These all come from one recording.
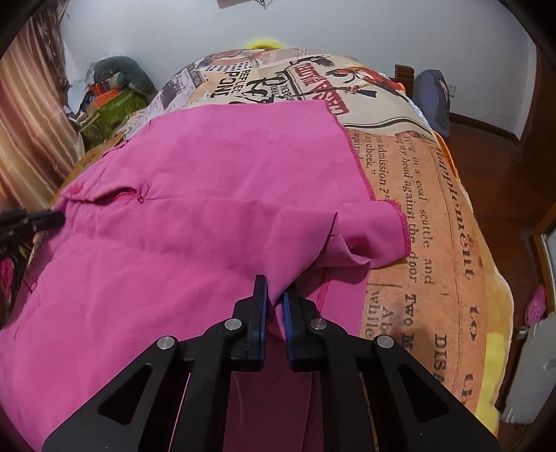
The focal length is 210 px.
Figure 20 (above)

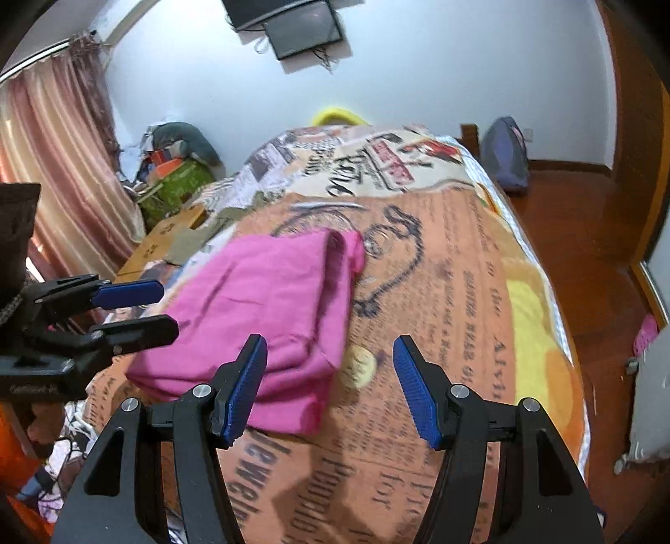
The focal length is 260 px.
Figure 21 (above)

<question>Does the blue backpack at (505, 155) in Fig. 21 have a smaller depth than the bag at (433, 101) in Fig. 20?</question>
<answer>no</answer>
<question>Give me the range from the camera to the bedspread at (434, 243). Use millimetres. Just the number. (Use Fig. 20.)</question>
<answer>116</answer>
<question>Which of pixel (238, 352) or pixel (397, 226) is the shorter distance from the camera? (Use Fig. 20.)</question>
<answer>pixel (238, 352)</answer>
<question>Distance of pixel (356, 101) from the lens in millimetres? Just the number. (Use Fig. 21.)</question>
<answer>1256</answer>
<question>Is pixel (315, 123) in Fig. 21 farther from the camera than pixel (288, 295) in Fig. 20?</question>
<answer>yes</answer>
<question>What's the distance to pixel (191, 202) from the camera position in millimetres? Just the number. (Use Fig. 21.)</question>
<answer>1111</answer>
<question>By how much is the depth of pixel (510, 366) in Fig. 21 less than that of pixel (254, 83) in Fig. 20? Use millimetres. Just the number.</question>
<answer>215</answer>
